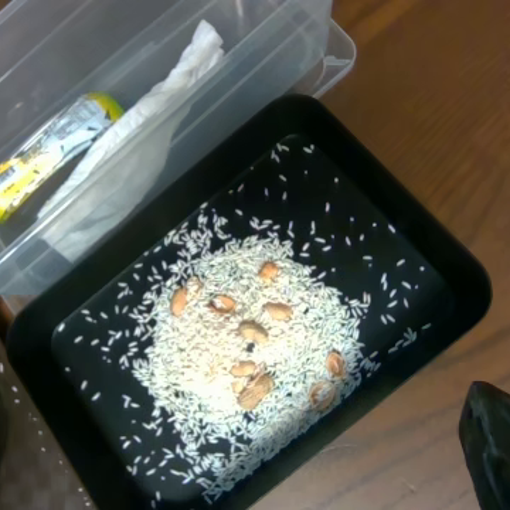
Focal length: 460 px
How much does the wrist need to advance for the fingertips to be even with the black tray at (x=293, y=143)?
(A) 271 millimetres
(B) 134 millimetres

(A)

How far laterally do the gripper fingers have to travel to be aligned with the black tray?
(A) 47 millimetres left
(B) 47 millimetres right

(B)

